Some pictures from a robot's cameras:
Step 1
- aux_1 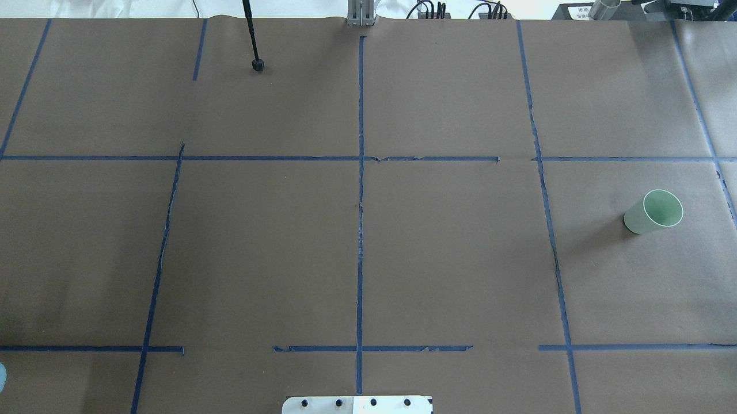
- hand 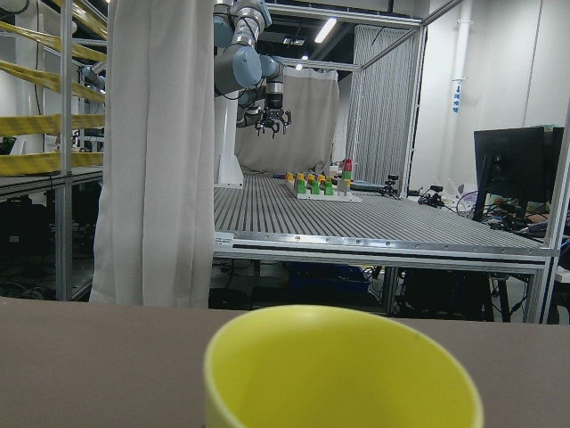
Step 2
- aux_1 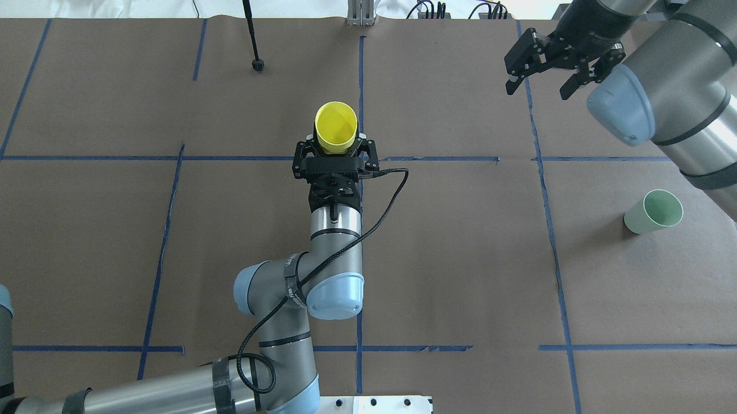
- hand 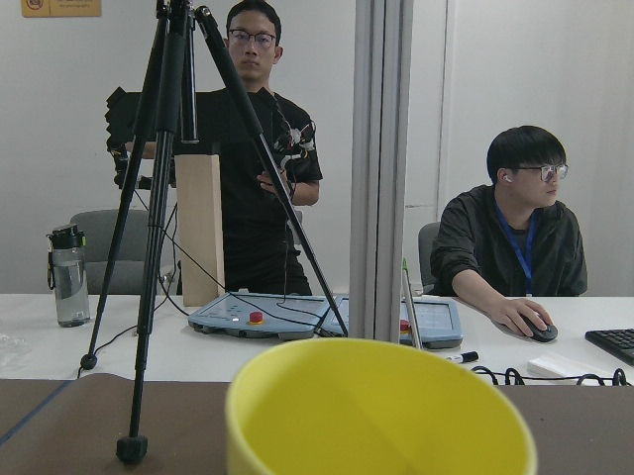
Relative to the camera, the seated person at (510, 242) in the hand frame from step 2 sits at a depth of 57.8 in.
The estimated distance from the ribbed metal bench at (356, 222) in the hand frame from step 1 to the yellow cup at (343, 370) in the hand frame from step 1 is 48.1 in.
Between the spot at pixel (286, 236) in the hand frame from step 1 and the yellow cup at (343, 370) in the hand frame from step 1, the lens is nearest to the yellow cup at (343, 370) in the hand frame from step 1.
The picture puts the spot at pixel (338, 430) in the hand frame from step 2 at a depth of 5.3 in.
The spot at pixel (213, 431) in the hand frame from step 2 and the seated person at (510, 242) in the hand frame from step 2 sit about 48.4 in from each other.
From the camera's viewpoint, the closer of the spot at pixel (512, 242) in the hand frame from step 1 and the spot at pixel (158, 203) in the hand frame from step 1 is the spot at pixel (158, 203) in the hand frame from step 1.
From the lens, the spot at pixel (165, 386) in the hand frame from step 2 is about 23.5 in away.
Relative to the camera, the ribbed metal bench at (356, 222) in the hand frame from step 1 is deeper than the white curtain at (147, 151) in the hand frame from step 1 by 15.7 in.
